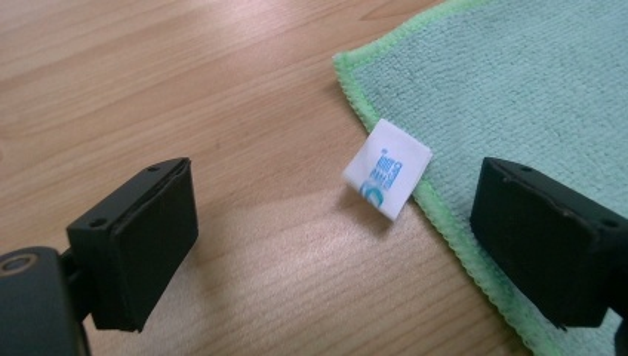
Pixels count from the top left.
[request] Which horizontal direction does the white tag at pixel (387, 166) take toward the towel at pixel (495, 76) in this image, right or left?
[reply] Right.
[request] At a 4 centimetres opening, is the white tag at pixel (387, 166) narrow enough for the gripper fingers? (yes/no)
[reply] Yes.
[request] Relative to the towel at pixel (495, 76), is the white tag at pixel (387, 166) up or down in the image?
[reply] Down.
